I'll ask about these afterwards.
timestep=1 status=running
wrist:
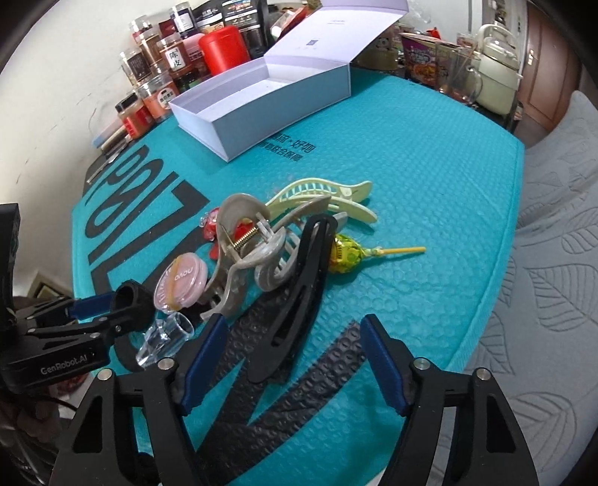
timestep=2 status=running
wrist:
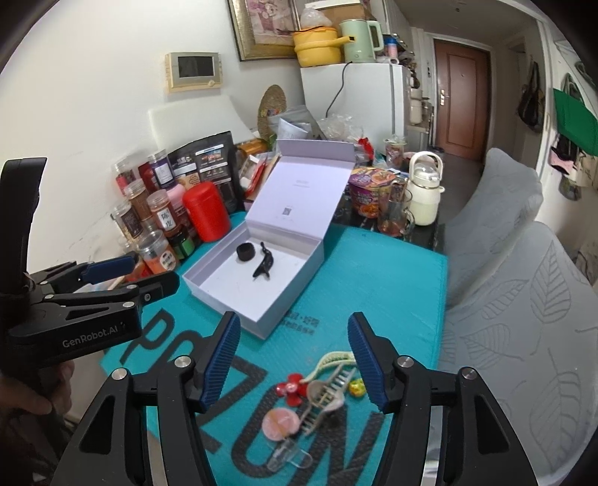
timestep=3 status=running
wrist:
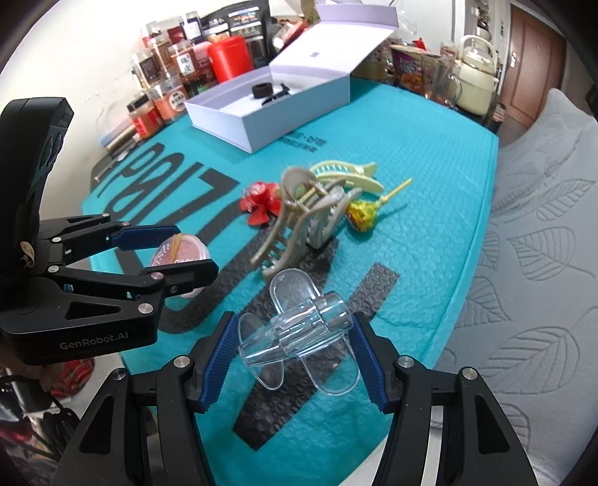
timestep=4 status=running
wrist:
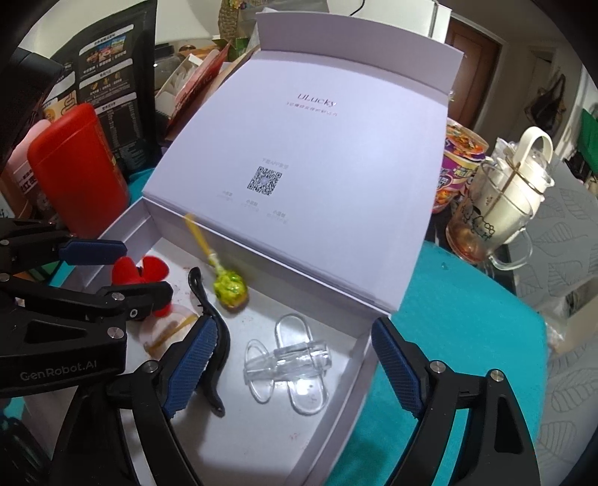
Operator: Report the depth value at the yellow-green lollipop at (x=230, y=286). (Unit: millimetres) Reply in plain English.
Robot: I'd say 163 mm.
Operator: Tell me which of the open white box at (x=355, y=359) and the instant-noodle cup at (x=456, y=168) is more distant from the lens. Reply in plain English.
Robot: Probably the instant-noodle cup.
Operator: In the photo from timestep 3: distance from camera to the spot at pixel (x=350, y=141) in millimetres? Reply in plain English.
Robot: About 273 mm from the camera.
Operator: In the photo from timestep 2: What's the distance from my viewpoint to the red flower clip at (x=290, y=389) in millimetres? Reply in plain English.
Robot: Approximately 292 mm.
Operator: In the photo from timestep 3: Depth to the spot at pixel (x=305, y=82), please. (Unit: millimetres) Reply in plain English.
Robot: It's 372 mm away.
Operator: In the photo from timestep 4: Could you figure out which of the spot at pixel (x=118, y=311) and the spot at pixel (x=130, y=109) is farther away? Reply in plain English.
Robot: It would be the spot at pixel (x=130, y=109).
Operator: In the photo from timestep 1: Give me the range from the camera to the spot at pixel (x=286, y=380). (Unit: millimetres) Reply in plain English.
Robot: Roughly 129 mm.
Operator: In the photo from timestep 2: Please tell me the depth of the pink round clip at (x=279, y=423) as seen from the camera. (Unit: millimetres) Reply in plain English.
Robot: I'd estimate 259 mm.
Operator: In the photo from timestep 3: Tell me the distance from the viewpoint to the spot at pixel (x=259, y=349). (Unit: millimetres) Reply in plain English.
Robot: It's roughly 103 mm from the lens.
